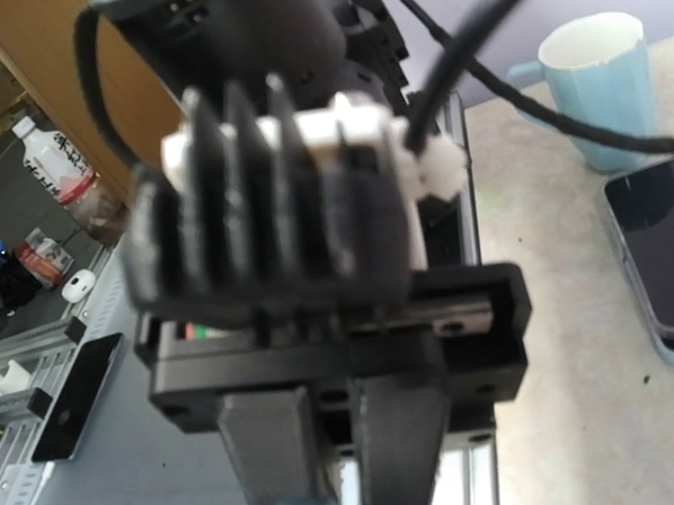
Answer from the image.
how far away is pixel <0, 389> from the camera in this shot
679 mm
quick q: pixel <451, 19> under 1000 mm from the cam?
Yes
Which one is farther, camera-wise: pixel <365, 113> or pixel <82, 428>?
Pixel <82, 428>
